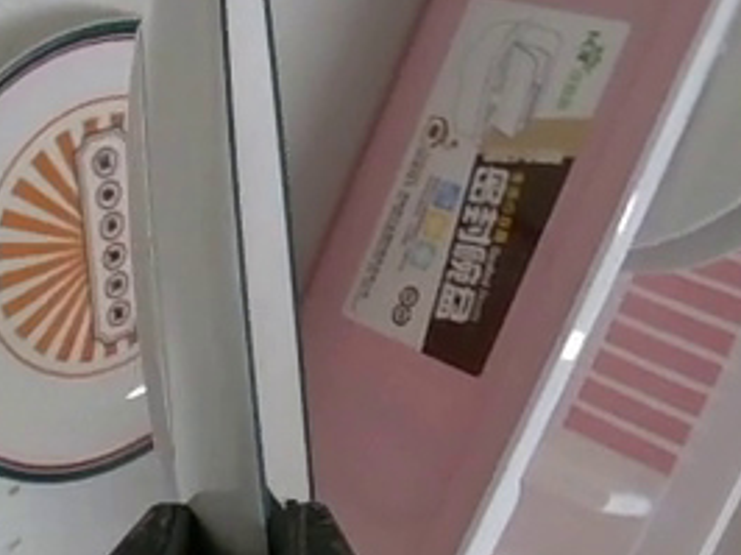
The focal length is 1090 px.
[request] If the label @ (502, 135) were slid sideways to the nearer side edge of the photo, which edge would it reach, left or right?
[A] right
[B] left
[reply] [A] right
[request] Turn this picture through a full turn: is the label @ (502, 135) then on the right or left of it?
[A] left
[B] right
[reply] [B] right
